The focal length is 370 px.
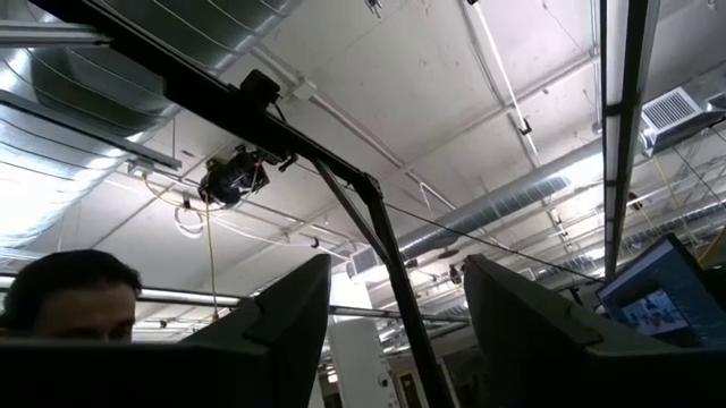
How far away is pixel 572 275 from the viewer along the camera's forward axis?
17.812 ft

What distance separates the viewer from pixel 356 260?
13.848 ft

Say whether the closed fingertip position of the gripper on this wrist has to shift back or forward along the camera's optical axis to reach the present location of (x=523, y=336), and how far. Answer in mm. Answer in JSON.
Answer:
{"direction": "back", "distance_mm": 36}

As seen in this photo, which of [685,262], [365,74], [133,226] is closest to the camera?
[685,262]

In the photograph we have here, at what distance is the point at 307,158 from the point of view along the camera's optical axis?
2.569 ft

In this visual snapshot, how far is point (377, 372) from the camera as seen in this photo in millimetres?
4442

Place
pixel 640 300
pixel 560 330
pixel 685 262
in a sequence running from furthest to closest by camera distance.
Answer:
pixel 640 300
pixel 685 262
pixel 560 330

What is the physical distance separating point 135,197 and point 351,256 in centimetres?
226.7

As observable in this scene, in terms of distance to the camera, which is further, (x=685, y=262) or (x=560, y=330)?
(x=685, y=262)

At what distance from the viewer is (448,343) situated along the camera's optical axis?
535.4 centimetres

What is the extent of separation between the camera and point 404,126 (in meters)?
2.863

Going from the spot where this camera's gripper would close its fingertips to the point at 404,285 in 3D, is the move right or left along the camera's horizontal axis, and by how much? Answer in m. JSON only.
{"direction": "right", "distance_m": 0.086}

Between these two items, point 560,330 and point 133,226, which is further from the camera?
point 133,226

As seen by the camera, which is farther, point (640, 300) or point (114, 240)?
point (114, 240)

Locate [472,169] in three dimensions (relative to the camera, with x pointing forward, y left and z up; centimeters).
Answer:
(355.7, -105.8, 34.9)

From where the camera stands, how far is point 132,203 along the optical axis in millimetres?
2838

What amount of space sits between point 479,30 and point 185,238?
9.664ft

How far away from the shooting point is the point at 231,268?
406.2 centimetres

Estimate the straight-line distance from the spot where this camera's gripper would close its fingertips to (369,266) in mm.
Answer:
4045

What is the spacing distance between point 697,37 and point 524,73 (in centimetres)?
135.4

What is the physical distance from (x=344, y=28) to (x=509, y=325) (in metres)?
2.256

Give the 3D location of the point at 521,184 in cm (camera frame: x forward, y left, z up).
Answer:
(335.9, -144.7, 19.5)

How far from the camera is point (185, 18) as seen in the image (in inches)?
52.43

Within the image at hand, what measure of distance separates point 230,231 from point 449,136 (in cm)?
217.2

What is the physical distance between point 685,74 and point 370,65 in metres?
2.758

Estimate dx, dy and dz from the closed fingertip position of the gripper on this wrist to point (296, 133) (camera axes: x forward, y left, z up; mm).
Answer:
(612, 140, 160)

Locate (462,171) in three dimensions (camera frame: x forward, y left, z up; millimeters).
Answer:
(3556, -959, 327)
